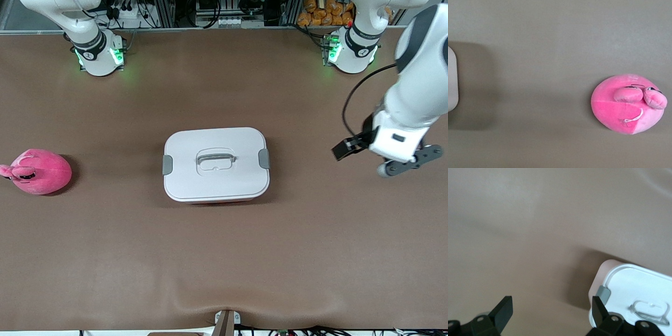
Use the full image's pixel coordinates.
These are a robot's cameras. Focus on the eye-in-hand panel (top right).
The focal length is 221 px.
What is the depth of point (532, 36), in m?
0.609
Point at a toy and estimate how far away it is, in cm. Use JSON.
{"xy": [629, 103], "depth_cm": 47.7}
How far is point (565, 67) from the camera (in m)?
0.625
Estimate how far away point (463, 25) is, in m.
0.606
